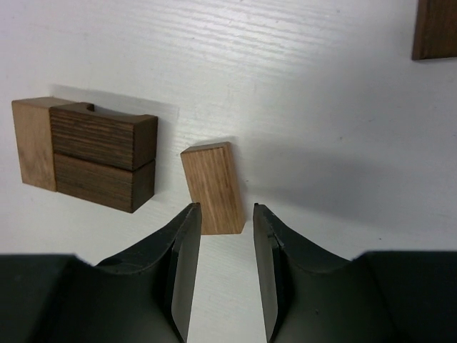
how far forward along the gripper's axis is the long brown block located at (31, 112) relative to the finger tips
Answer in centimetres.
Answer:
6.2 centimetres
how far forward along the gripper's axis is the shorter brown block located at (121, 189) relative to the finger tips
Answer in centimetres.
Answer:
2.6 centimetres
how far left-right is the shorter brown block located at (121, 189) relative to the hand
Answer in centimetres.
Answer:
left by 6.7 centimetres
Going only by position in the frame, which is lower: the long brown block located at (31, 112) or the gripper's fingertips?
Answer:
the gripper's fingertips
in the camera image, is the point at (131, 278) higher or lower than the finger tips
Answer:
lower
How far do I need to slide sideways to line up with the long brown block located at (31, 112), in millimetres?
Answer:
left by 125 millimetres
